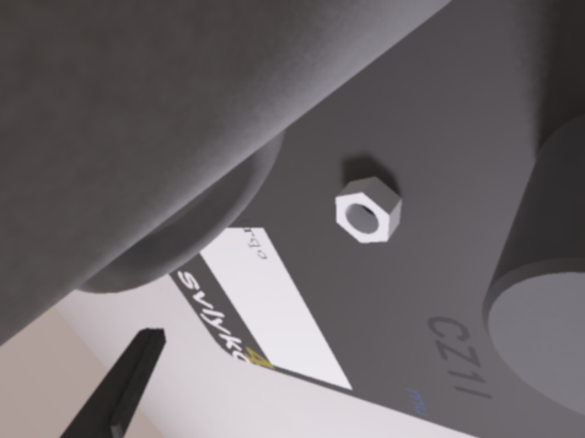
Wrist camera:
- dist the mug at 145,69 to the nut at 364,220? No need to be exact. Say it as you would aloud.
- One hundred thirty millimetres.
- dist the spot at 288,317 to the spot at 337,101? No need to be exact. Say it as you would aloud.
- One hundred forty-one millimetres.
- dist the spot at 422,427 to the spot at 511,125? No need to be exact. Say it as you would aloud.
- One hundred eighty-three millimetres.
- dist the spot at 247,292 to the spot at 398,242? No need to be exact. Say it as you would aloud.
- One hundred twenty millimetres.
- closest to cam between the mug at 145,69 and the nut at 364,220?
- The mug.
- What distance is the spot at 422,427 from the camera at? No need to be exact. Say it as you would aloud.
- Two hundred twenty-four millimetres.
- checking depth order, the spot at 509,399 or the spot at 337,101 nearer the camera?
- The spot at 337,101.
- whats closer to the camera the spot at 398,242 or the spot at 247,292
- The spot at 398,242.
